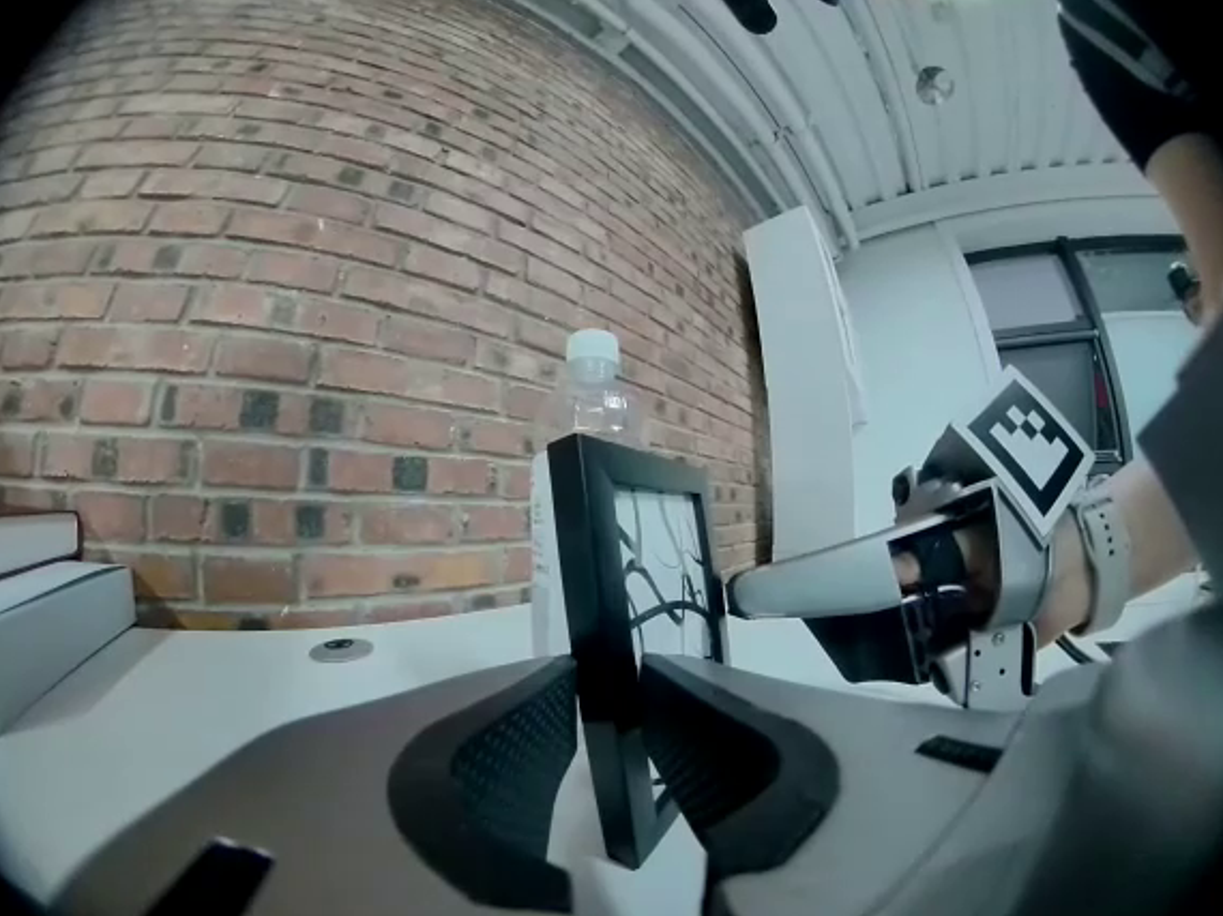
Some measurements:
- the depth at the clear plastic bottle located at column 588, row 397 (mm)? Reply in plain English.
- The clear plastic bottle located at column 588, row 397 sits 158 mm from the camera.
